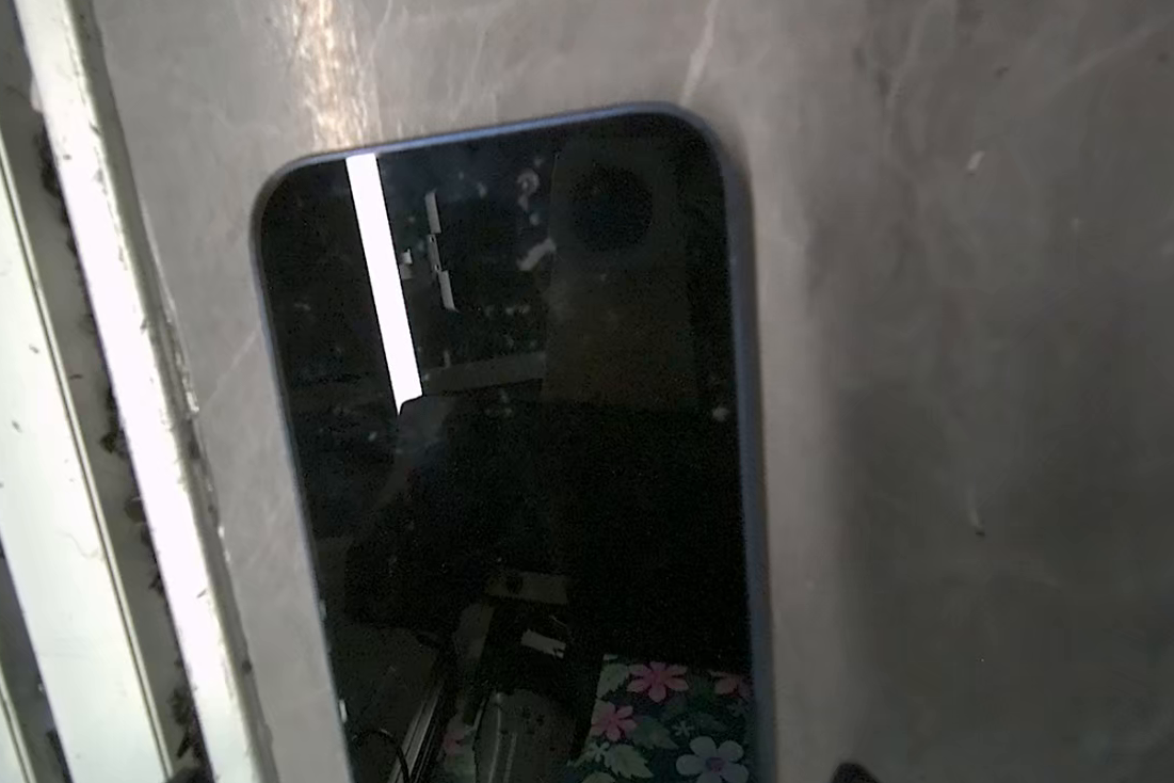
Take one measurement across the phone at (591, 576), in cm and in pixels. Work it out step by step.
Real size ≈ 7.5 cm
Edges: (322, 620), (750, 550)
Apparent size = √((750 − 322)² + (620 − 550)²) = 434 px
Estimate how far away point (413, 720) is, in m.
0.130
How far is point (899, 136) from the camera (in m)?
0.103
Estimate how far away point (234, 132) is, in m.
0.114
